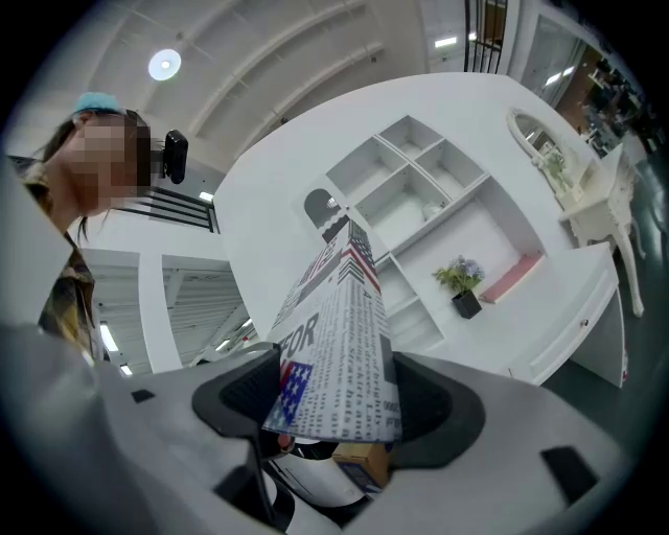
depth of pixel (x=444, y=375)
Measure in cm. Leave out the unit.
5.4

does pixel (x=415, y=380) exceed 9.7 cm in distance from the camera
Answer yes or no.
No

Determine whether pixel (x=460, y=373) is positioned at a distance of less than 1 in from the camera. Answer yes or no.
No

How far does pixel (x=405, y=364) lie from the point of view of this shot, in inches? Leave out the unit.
2.9

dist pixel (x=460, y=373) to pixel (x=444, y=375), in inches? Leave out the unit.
0.3

